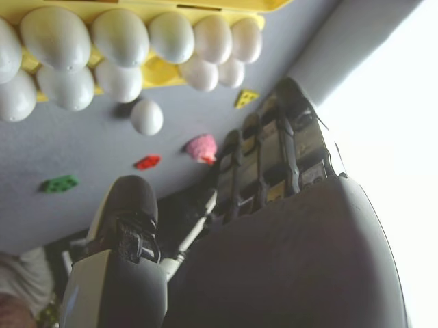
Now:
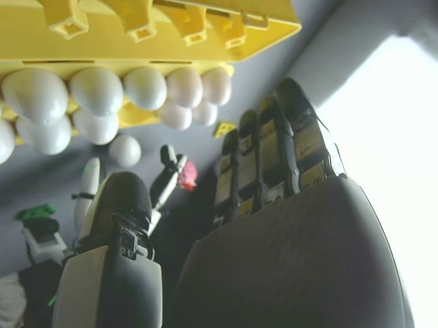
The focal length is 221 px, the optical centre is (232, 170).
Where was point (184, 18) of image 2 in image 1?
out of view
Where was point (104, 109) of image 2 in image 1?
[129, 59]
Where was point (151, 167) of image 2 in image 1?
[173, 136]
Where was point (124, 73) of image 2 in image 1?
[150, 19]
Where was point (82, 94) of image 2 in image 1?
[106, 41]
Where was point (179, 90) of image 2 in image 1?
[207, 42]
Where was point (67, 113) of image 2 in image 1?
[89, 66]
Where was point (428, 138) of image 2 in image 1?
out of view
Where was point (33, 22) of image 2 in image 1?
out of view
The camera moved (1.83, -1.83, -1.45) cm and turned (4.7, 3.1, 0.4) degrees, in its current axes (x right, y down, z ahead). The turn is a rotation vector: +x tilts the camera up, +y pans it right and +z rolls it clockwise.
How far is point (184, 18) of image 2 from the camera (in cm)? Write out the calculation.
Match in image 1: out of view, so can't triangulate
Estimated depth ~ 16.0 cm
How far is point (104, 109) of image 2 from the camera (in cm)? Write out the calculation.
Match in image 1: (129, 59)
Lens distortion: small
Corrected for the turn = (129, 59) rotated by (-4.7, -3.1, -0.4) degrees = (118, 79)
Disparity in y = 79 - 109 = -30 px
Pixels from centre = 79 - 170 = -91 px
Depth = (focal length * move down - pixels from centre * move ahead) / disparity = (221 * (-1.83) - (-91) * (-1.45)) / (-30) = (-404.43 - 131.95) / (-30) = -536.38 / (-30) = 17.9 cm
